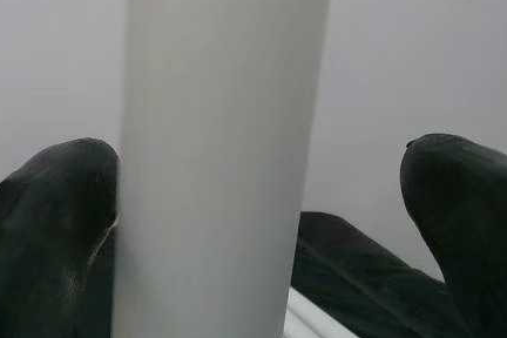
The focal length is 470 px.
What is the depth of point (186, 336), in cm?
8.4
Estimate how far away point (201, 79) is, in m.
0.077
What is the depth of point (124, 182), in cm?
8.7
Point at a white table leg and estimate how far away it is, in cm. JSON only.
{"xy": [218, 137], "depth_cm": 7.8}
